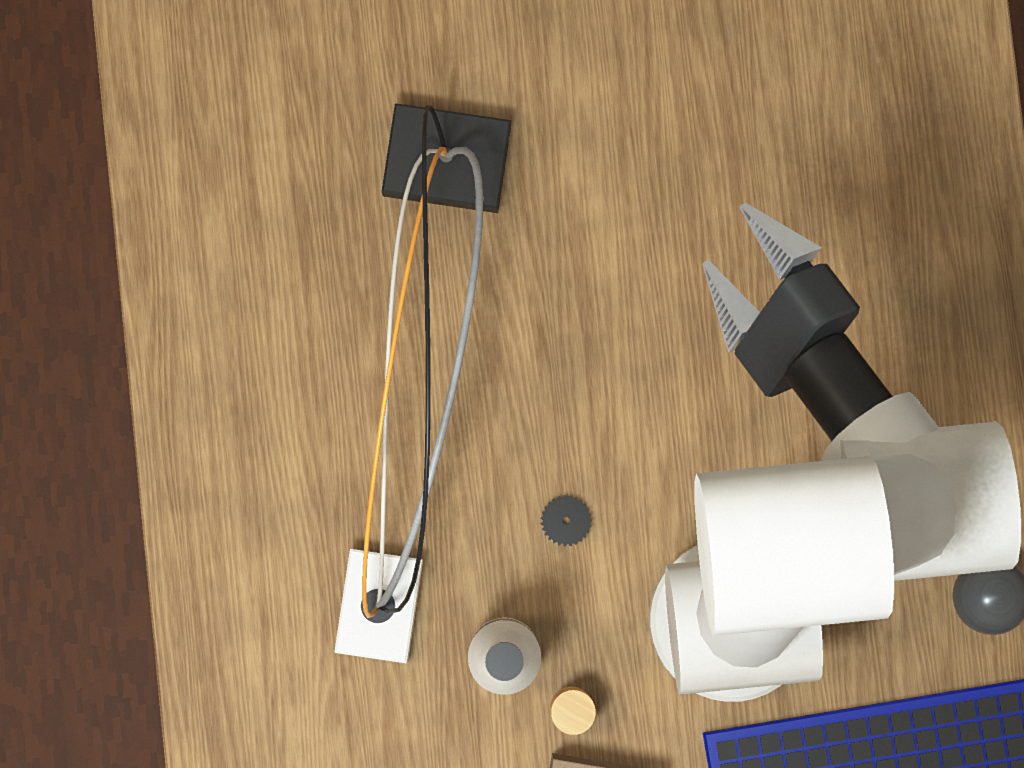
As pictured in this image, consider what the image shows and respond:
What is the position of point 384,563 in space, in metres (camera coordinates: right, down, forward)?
(-0.109, 0.154, 2.202)

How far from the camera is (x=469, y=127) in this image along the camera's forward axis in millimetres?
2235

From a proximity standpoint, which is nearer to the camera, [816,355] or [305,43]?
[816,355]

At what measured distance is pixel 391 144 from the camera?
7.329 ft

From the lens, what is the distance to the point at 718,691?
7.207ft

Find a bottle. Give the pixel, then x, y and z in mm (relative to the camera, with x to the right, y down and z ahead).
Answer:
[504, 656], at (-6, 213, 2003)

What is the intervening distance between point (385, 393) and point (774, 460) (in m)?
0.386

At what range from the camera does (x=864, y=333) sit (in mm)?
2254

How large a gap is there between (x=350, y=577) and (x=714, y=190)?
18.35 inches

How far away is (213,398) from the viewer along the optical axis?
224.9cm

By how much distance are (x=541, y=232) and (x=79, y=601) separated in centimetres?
102.6

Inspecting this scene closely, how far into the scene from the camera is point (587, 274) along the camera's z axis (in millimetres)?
2257

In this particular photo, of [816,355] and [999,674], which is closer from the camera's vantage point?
[816,355]

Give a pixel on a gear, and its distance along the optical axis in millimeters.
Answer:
[559,527], 2234 millimeters

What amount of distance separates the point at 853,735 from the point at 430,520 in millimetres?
410

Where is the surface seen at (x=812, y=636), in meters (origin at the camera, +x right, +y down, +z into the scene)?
(0.240, 0.202, 2.053)

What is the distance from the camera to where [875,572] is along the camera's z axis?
163.8 cm

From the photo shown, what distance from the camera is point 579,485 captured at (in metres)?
2.244
